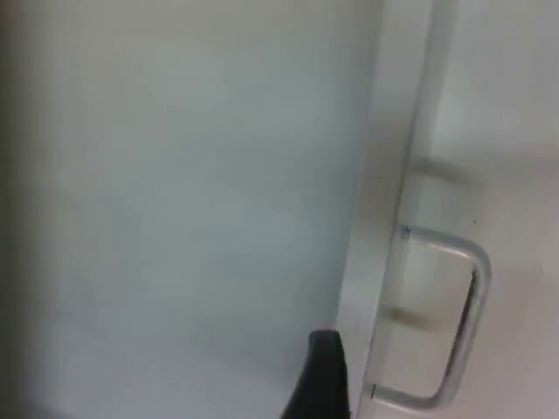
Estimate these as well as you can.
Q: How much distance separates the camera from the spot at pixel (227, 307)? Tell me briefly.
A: Somewhere near 264 mm.
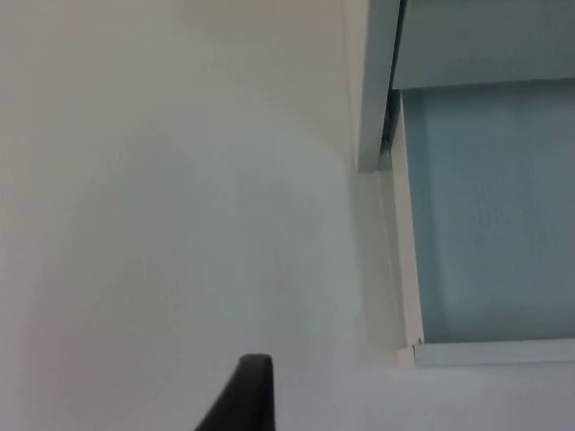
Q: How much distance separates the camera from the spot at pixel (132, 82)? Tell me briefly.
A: Somewhere near 508 mm.
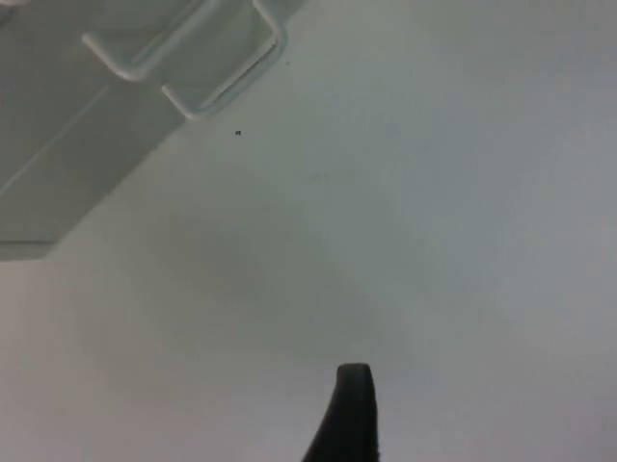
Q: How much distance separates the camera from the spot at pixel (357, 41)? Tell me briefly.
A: Somewhere near 359 mm.
